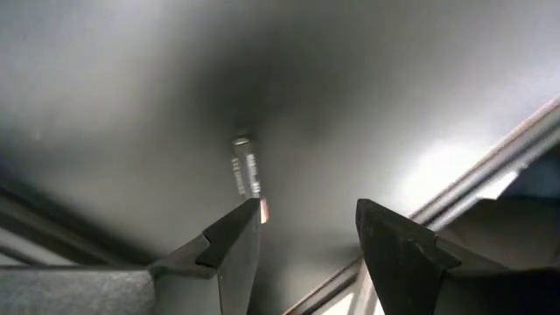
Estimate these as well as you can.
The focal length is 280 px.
Operator: Quick check: fingertips to the slim dark battery at (247, 176), along the approach axis, how far, in m?
Robot: ~0.046 m.
Operator: is the slim dark battery at (247, 176) left of the jaws
Robot: Yep.
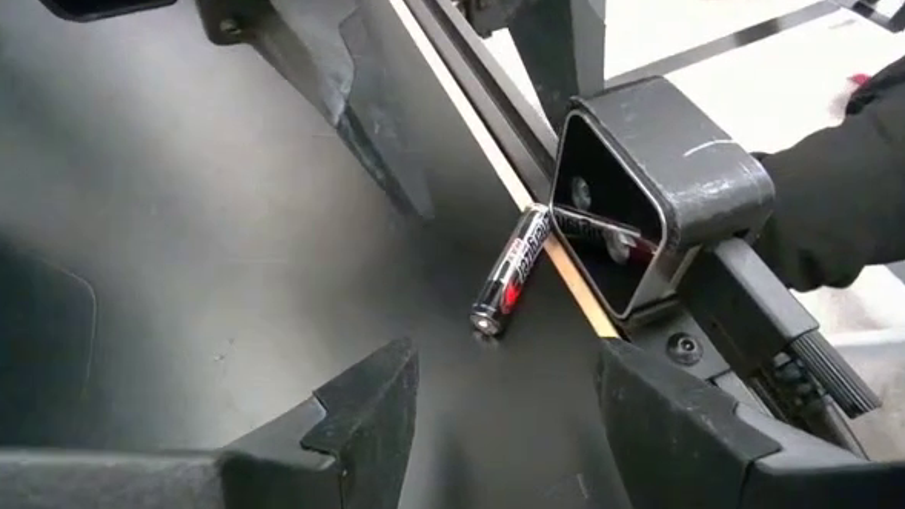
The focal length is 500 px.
Operator: is the black box-shaped housing at (661, 194) left of the jaws
Robot: Nope.
